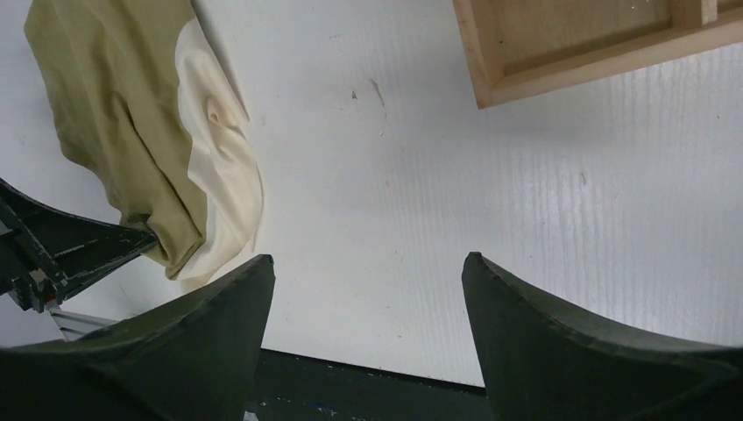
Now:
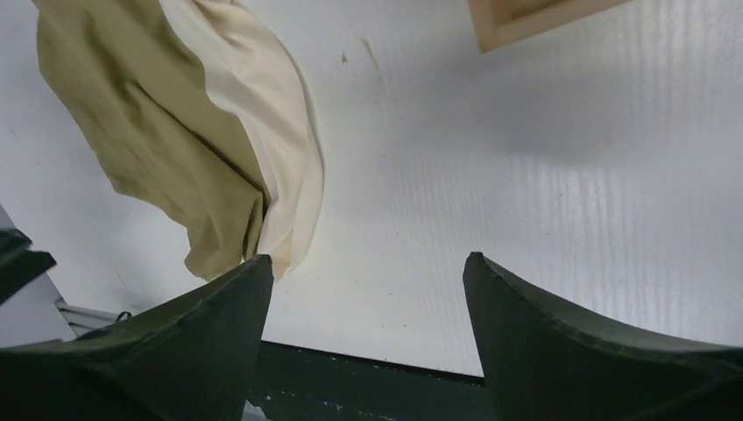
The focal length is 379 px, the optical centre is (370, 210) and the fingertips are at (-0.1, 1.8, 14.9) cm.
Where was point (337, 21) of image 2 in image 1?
[349, 64]
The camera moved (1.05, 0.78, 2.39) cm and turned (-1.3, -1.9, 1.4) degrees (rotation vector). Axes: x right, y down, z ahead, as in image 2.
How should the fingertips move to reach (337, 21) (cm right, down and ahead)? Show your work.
Match in image 1: (349, 64)
Lens distortion: small
Corrected for the turn = (349, 64) rotated by (1.3, 1.9, -1.4) degrees = (358, 55)
Shift in y = 55 - 21 = 34 px
Pixels from centre = 55 - 210 = -155 px
Depth = (focal length * move down - pixels from centre * move ahead) / shift = (379 * 0.78 - (-155) * 2.39) / 34 = (295.62 - (-370.45)) / 34 = 666.07 / 34 = 19.6 cm
Right of the camera = (x - centre x) * depth / focal length = (337 - 370) * 19.6 / 379 = -1.7 cm
Down from the camera = (y - centre y) * depth / focal length = (21 - 210) * 19.6 / 379 = -9.8 cm
From the fingertips = (right, down, depth) - fingertips = (-1.7, -9.8, 19.6) - (-0.1, 1.8, 14.9) = (-1.6, -11.6, 4.7) cm
If I closed now, would that point be between the fingertips? no
